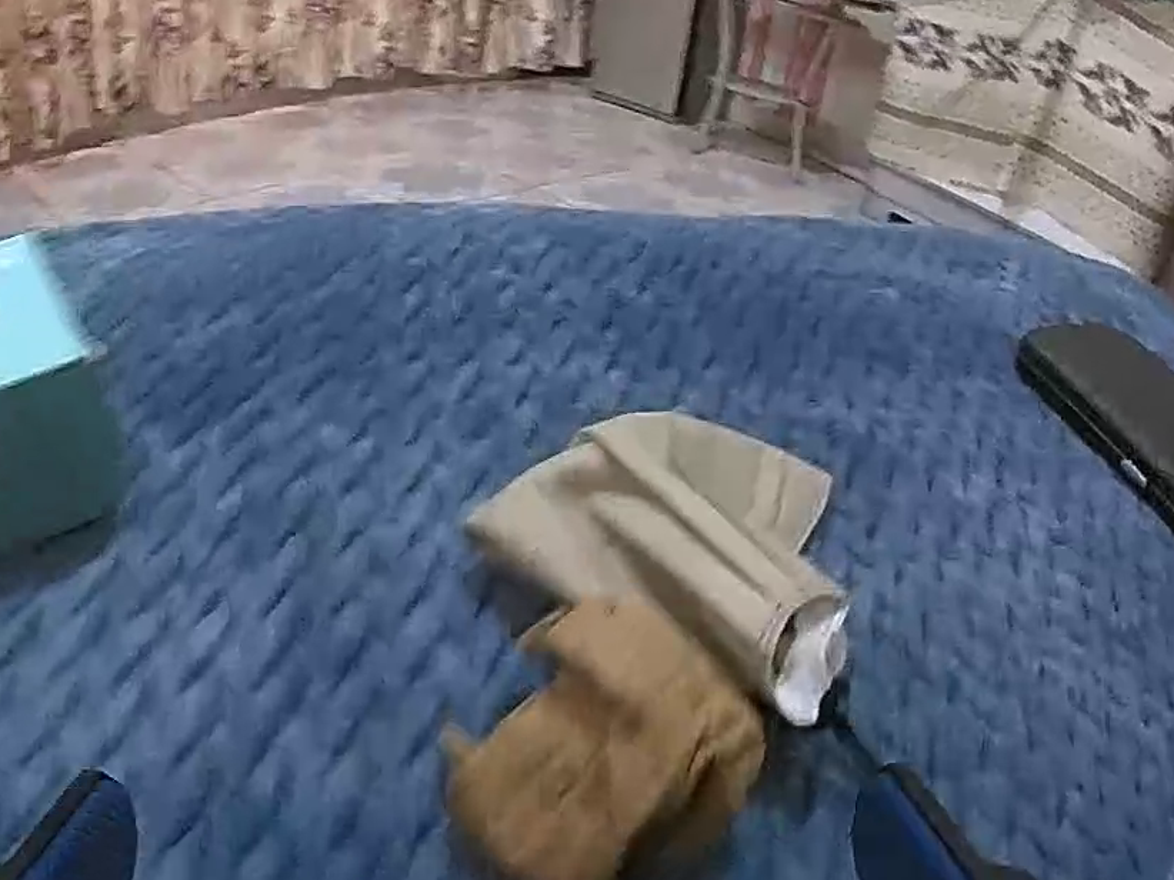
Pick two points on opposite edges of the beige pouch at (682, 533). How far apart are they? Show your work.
Actual size ≈ 7.2 cm
Edges: (542, 462), (845, 616)
Size in pixels = √((845 - 542)² + (616 - 462)²) = 340 px
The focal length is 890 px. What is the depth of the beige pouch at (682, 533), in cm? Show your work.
Depth = focal length · actual size / size in pixels = 890 · 7.2 / 340 = 18.8 cm
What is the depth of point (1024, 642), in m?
0.193
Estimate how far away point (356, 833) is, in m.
0.147
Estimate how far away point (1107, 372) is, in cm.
27.7
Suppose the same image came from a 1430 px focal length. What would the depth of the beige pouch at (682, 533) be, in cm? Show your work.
Depth = focal length · actual size / size in pixels = 1430 · 7.2 / 340 = 30.3 cm
